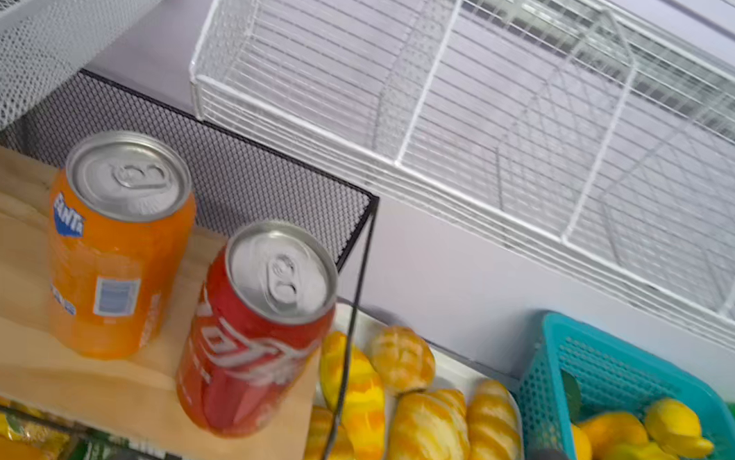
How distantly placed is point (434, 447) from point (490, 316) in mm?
183

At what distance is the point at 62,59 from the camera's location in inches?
8.78

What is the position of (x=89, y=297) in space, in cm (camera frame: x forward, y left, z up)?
(21.6, 13.5, -3.0)

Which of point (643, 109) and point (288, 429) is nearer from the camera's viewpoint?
point (288, 429)

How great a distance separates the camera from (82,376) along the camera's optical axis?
0.832ft

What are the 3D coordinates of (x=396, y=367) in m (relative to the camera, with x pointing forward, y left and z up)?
(0.509, -0.028, -0.136)

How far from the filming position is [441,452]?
0.470 metres

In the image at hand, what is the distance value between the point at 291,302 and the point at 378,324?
0.374 m

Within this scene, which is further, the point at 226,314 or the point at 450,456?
the point at 450,456

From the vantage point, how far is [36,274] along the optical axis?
0.275 m

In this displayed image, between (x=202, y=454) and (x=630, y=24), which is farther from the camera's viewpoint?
(x=630, y=24)

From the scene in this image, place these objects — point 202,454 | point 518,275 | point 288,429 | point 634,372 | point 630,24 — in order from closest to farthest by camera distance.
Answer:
1. point 202,454
2. point 288,429
3. point 630,24
4. point 518,275
5. point 634,372

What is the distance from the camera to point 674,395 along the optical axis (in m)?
0.625

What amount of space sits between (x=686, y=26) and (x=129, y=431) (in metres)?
0.443

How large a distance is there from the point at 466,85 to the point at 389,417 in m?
0.323

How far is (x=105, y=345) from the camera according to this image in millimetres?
246

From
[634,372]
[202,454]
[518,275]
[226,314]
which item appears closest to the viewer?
[226,314]

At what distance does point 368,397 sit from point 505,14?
344mm

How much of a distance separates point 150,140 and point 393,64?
0.226 m

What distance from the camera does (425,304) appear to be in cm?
59.4

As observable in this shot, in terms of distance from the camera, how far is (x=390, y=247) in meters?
0.542

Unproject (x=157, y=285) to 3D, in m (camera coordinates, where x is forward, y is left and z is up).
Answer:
(0.229, 0.107, -0.026)

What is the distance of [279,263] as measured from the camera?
215 millimetres
